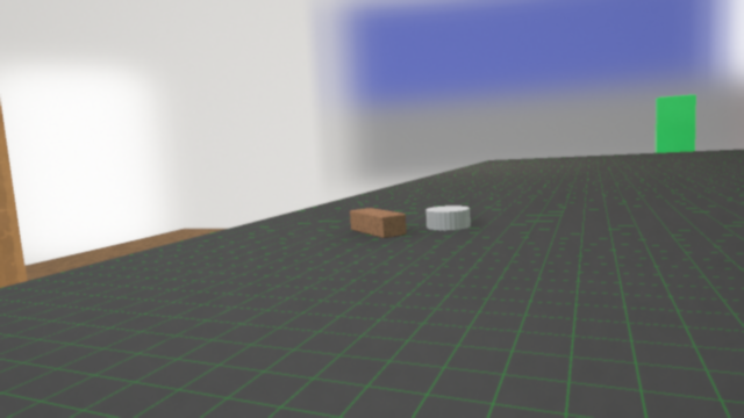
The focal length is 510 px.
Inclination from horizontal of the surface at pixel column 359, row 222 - 90°
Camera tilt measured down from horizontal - 7°
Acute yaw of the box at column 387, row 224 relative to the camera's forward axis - 28°
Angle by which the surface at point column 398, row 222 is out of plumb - 1°
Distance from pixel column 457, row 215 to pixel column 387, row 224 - 2.3 in
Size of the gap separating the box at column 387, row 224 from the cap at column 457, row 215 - 1.1 in
